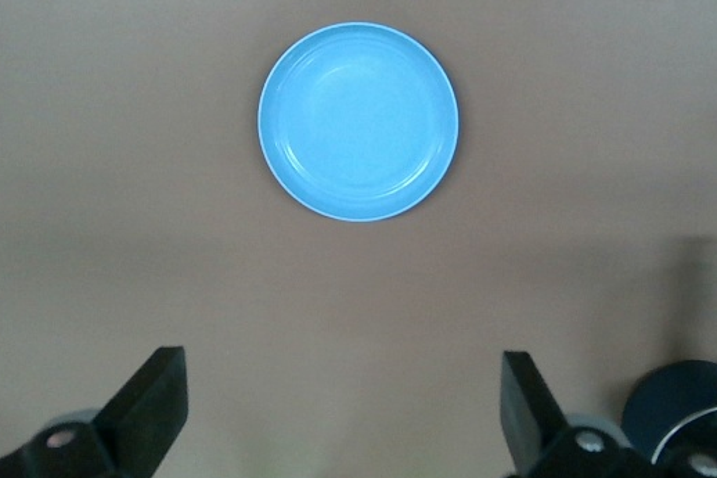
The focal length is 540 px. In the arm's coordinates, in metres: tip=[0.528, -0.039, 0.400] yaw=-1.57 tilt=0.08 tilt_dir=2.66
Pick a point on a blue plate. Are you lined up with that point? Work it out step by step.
Blue plate: at (357, 111)
Spot straight below the gripper: (385, 153)
Error right in the image ≈ -0.027 m
Error up in the image ≈ 0.043 m
Image right, in the arm's axes = (cos(yaw), sin(yaw)) = (cos(-1.57), sin(-1.57)) = (0.001, -1.000)
Image up, in the arm's axes = (-sin(yaw), cos(yaw)) = (1.000, 0.001)
Move = error right · image right + error up · image up = -0.027 · (0.001, -1.000) + 0.043 · (1.000, 0.001) = (0.043, 0.027) m
Target = tip + move = (0.528, -0.039) + (0.043, 0.027) = (0.571, -0.012) m
Distance to move = √(0.043² + 0.027²) = 0.051 m
Lined up (within 0.02 m)? 0.051 ≥ 0.02, so no
